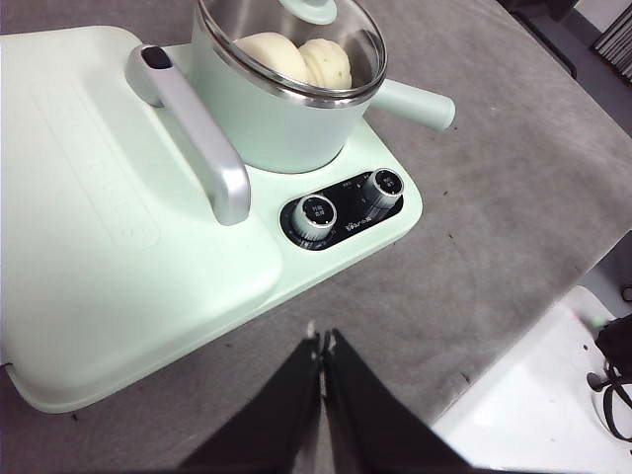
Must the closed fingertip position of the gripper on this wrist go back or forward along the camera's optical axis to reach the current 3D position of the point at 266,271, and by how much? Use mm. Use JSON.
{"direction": "forward", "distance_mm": 171}

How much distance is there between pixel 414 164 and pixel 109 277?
38.5 centimetres

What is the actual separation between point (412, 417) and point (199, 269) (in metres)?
0.218

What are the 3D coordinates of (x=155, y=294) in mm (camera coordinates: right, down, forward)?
(-97, 33, 261)

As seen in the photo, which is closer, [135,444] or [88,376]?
[88,376]

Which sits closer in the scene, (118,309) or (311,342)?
(311,342)

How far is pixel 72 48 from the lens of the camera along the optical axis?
0.332 meters

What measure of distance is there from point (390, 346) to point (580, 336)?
0.239m

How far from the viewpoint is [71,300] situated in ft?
0.802

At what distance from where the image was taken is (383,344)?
0.401 meters

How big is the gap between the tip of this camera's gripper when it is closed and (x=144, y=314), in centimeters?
16.6

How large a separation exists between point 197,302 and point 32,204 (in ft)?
0.367

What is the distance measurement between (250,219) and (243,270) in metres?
0.039

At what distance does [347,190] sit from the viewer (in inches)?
15.77

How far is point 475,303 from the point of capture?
18.30 inches

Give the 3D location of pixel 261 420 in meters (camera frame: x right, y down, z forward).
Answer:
(-0.011, 0.032, 0.079)

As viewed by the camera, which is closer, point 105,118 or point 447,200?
point 105,118

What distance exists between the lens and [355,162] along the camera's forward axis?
1.399 feet

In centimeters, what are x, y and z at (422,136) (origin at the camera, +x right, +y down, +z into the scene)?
(12.7, -12.9, 57.5)

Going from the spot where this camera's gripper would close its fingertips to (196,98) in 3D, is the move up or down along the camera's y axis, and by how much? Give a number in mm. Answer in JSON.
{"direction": "up", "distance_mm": 122}

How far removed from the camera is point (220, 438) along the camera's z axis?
0.074 meters

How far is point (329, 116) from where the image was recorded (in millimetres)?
334

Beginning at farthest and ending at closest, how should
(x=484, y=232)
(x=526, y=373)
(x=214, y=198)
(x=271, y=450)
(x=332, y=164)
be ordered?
(x=484, y=232) > (x=526, y=373) > (x=332, y=164) > (x=214, y=198) > (x=271, y=450)

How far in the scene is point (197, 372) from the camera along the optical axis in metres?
0.332

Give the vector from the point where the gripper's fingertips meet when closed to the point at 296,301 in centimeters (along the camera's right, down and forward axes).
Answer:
(-2.4, 2.6, 26.7)

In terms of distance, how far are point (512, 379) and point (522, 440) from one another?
5.4 centimetres

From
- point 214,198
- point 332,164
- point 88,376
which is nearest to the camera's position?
point 88,376
